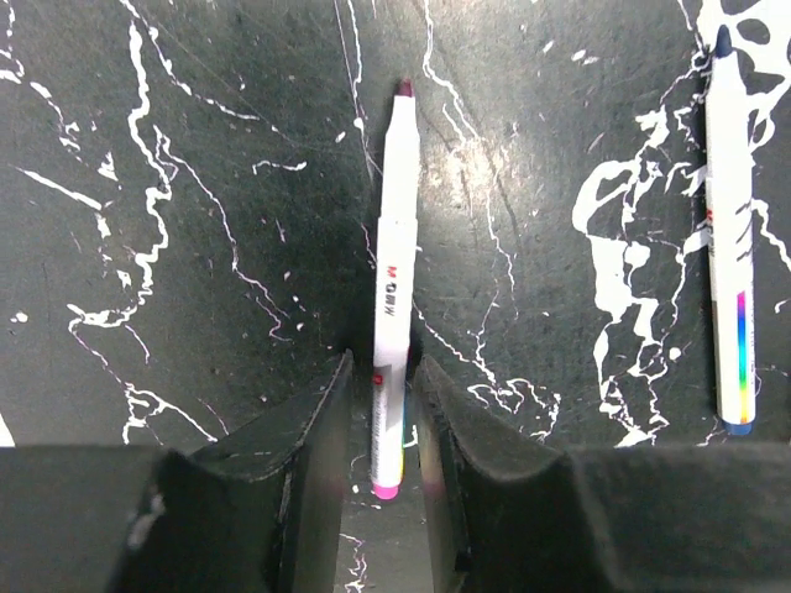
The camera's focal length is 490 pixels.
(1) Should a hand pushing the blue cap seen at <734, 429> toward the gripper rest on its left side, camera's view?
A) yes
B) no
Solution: B
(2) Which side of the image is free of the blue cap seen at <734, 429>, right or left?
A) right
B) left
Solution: B
